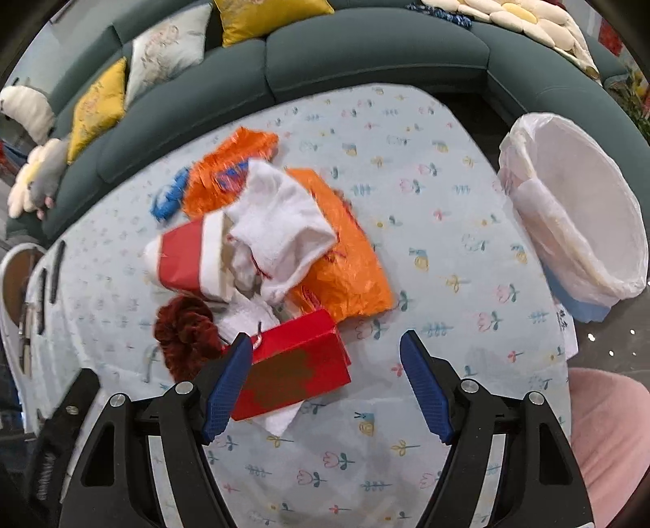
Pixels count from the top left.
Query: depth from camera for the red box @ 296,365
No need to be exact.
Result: approx. 14cm
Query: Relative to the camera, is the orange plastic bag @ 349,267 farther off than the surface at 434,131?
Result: no
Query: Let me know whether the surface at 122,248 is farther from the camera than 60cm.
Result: no
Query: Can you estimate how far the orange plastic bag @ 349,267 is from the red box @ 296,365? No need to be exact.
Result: approx. 7cm
